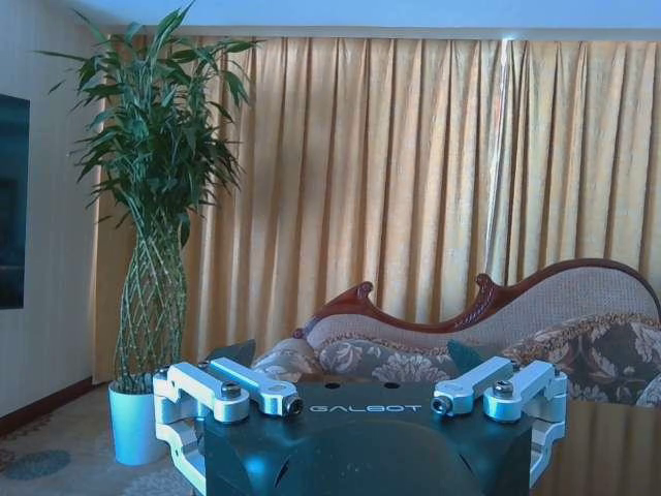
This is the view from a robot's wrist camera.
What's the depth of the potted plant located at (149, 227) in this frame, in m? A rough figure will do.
1.9 metres
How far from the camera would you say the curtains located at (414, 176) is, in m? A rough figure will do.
2.5 metres
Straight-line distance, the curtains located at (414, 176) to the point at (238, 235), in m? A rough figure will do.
1.2 metres
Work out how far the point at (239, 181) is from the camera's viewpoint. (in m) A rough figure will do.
2.6 metres
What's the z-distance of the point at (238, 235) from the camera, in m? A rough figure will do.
2.6 metres
